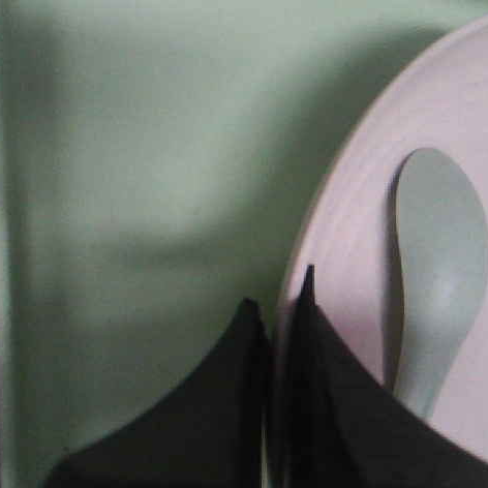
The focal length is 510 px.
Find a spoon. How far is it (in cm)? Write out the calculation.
Position in the image: (439, 212)
Endpoints: (441, 388), (442, 152)
Size in the image = sqrt((442 - 441)^2 + (388 - 152)^2) = 236 px
Actual size ≈ 8.2 cm
Distance from the camera = focal length * actual size / size in the image = 510 * 8.2 / 236 = 17.7 cm
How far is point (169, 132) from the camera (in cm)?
14.8
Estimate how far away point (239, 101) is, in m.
0.161
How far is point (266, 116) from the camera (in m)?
0.165
